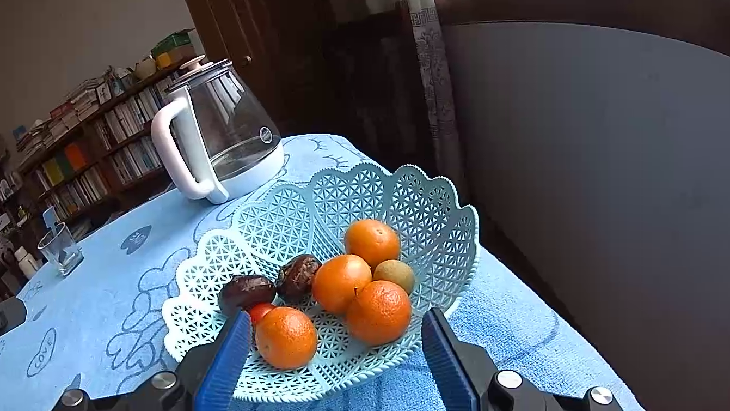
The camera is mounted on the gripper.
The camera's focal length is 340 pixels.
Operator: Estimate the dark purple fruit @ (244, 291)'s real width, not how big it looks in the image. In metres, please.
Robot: 0.023 metres
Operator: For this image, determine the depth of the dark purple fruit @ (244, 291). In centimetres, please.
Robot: 21.9 centimetres
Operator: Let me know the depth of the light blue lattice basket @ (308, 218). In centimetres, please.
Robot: 30.2 centimetres
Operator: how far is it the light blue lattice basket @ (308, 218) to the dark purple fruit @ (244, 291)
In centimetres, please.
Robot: 10.5 centimetres
